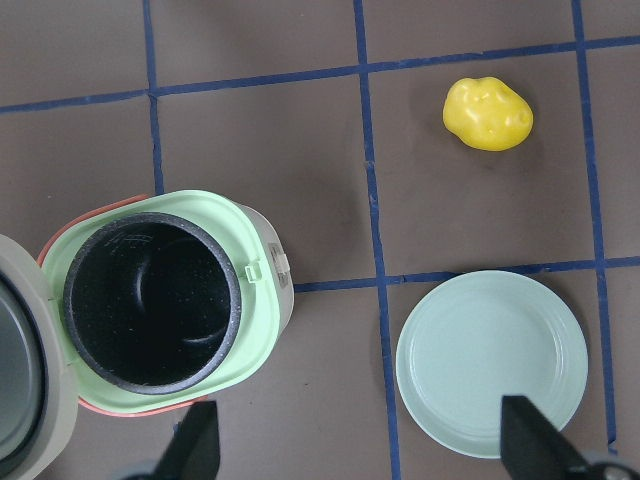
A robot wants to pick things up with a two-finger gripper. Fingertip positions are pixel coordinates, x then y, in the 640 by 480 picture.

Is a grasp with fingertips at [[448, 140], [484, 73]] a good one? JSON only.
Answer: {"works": true}

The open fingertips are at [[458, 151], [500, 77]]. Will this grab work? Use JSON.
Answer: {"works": true}

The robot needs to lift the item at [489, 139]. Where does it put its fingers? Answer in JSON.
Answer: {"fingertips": [[457, 149], [509, 85]]}

